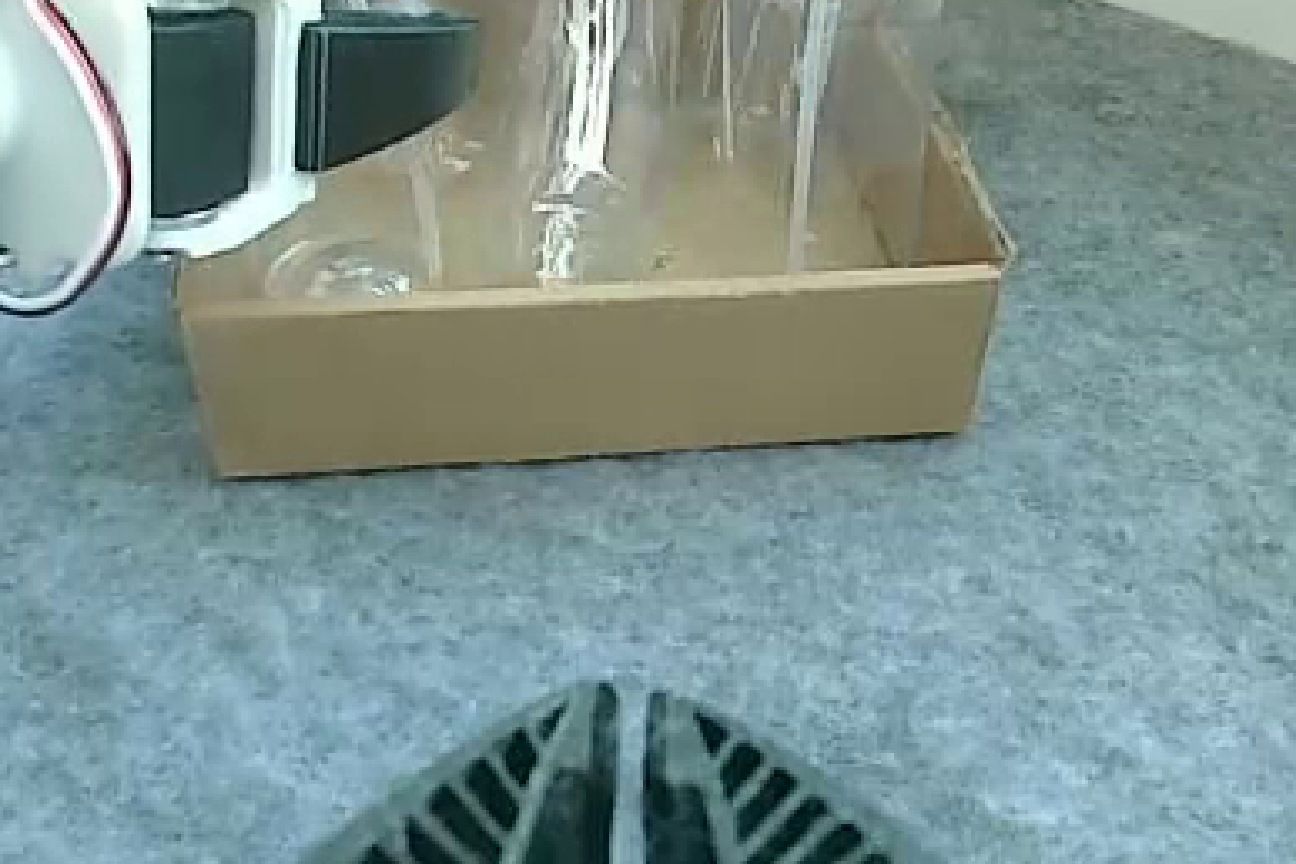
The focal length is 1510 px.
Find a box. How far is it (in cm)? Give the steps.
Position in the image: (698, 356)
Endpoints: (203, 401), (1005, 263)
Span in pixels = sqrt((1005 - 203)^2 + (401 - 263)^2) = 814 px
Physical span: about 15.1 cm
Distance = focal length * physical span / span in pixels = 1510 * 15.1 / 814 = 28.0 cm
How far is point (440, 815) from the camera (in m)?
0.110
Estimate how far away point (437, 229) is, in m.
0.359
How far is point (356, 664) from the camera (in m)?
0.259
